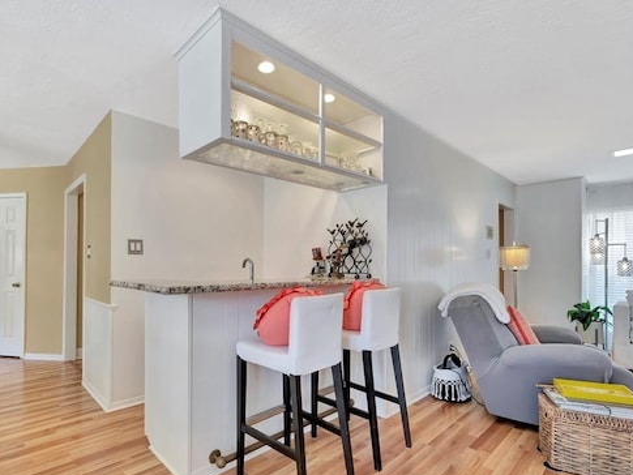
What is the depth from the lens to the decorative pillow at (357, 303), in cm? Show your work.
Edge pixels: (375, 279), (344, 330)
Actual size parallel to the image plane ≈ 37.4 cm
Size in the image = √((375 - 344)² + (330 - 279)²) = 60 px
Focal length ≈ 360 px
Distance = focal length · actual size / size in the image = 360 · 37.4 / 60 = 224.4 cm
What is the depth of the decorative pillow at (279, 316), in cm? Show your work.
Edge pixels: (301, 286), (264, 343)
Actual size parallel to the image plane ≈ 33.5 cm
Size in the image = √((301 - 264)² + (343 - 286)²) = 68 px
Distance = focal length · actual size / size in the image = 360 · 33.5 / 68 = 177.4 cm
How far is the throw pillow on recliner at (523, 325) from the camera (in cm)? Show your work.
Edge pixels: (508, 306), (531, 344)
Actual size parallel to the image plane ≈ 35.1 cm
Size in the image = √((531 - 508)² + (344 - 306)²) = 44 px
Distance = focal length · actual size / size in the image = 360 · 35.1 / 44 = 287.2 cm
